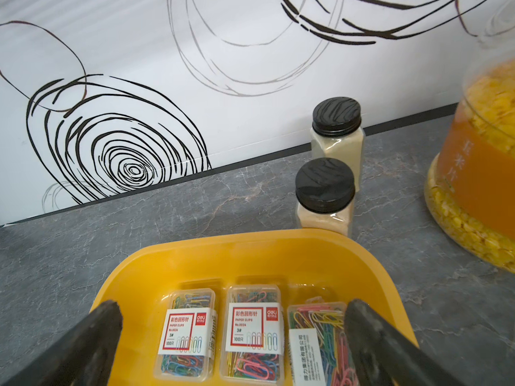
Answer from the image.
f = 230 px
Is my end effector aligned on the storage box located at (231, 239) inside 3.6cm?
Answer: no
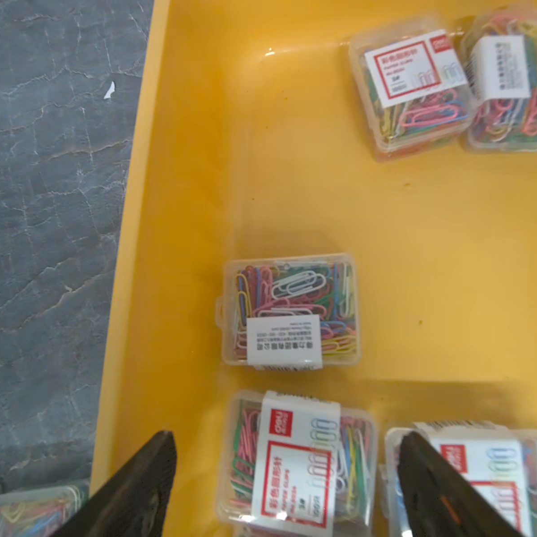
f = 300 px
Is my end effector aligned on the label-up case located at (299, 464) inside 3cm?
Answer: no
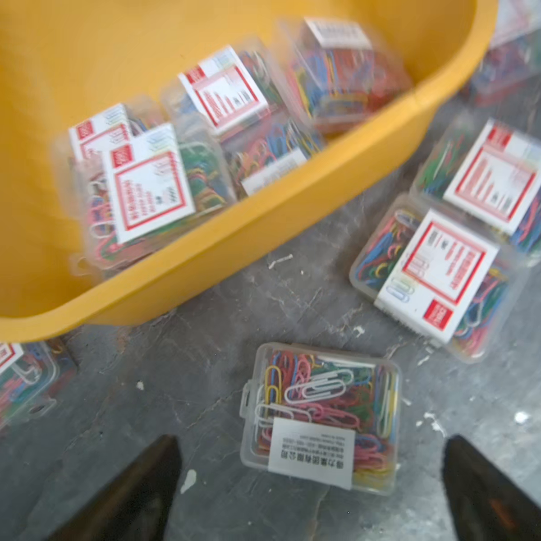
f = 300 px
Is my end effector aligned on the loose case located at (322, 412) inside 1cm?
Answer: no
